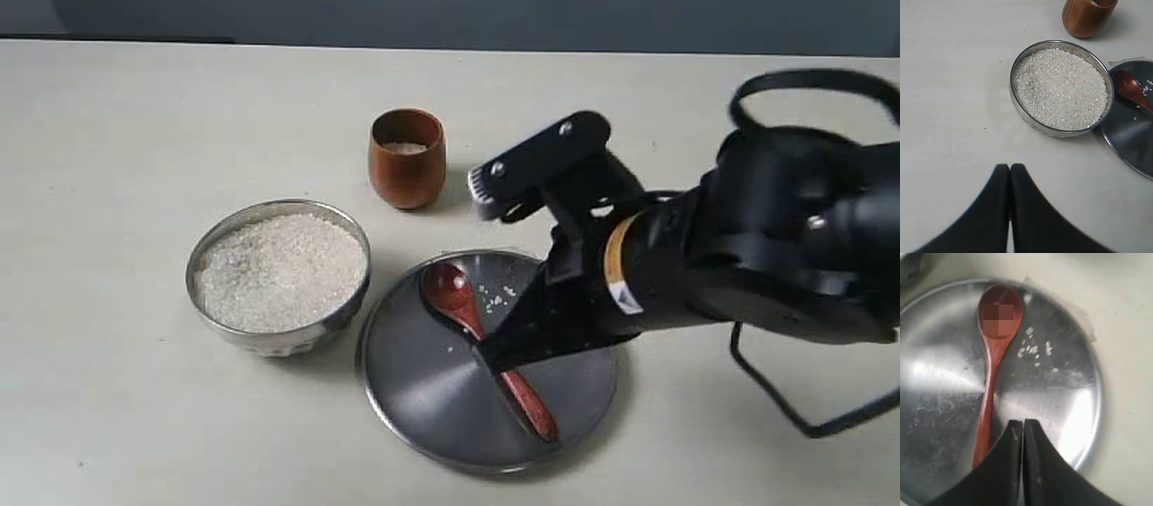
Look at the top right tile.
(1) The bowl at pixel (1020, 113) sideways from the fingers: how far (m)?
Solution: right by 0.016
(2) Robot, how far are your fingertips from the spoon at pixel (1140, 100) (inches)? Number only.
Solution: 13.8
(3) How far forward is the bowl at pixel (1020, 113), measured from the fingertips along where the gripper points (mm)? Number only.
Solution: 207
